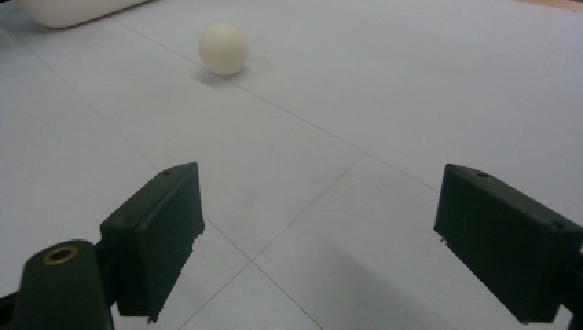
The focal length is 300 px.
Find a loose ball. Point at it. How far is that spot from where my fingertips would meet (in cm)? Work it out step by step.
Where the fingertips would meet: at (314, 182), depth ≈ 11.2 cm
Loose ball: at (224, 48), depth ≈ 22.7 cm
Ahead = object depth - fingertip depth = 22.7 - 11.2 = 11.5 cm
Right of the fingertips ≈ -5.9 cm
Down from the fingertips ≈ -9.5 cm
Distance = sqrt(ahead^2 + right^2 + down^2) = sqrt(11.5^2 + (-5.9)^2 + (-9.5)^2) = 16.0 cm
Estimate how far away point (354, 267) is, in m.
0.134
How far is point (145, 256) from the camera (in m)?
0.065
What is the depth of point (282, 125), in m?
0.204
